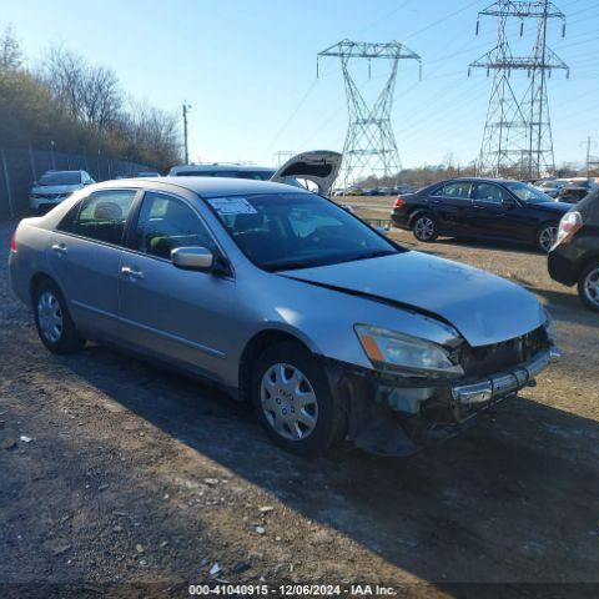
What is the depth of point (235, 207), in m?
4.64
